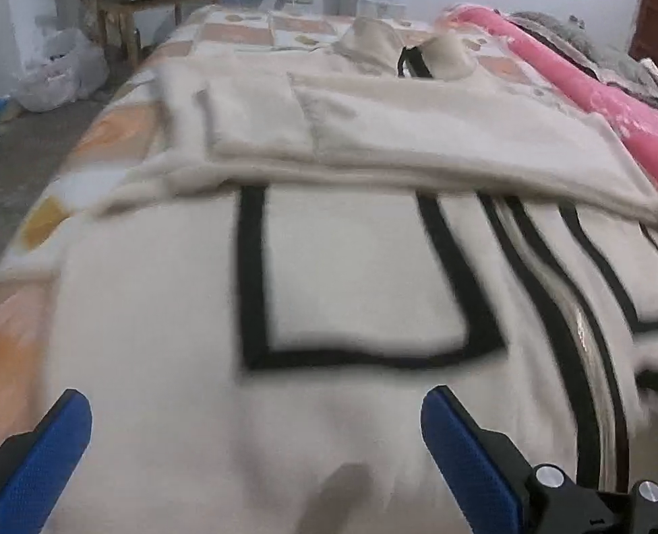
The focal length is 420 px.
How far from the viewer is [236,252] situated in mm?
198

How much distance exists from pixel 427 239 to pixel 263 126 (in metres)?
0.127

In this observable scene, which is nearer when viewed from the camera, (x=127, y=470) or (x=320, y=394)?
(x=127, y=470)

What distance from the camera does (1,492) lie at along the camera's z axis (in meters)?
0.052

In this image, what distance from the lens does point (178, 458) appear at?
125 mm

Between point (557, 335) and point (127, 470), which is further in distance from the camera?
point (557, 335)

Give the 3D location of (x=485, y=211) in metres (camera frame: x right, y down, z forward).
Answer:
(0.104, -0.037, 0.262)

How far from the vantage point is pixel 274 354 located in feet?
0.529

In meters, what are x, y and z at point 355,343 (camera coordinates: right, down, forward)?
(0.011, 0.031, 0.172)

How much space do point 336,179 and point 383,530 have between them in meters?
0.191

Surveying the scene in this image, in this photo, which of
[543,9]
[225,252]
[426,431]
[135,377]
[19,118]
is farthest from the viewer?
[543,9]

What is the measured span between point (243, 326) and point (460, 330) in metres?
0.097

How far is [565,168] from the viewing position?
30.2 cm

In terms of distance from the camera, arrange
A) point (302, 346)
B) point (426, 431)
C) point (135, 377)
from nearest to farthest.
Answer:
point (426, 431)
point (135, 377)
point (302, 346)

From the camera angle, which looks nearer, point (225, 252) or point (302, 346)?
point (302, 346)

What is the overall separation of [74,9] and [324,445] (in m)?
2.174

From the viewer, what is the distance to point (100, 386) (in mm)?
136

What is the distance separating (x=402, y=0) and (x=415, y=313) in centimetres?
215.7

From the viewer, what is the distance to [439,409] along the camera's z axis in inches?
4.25

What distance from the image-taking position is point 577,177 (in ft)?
0.973

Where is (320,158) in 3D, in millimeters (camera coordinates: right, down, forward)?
(-4, -67, 252)

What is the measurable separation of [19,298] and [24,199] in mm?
1031

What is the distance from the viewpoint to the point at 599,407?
0.523ft
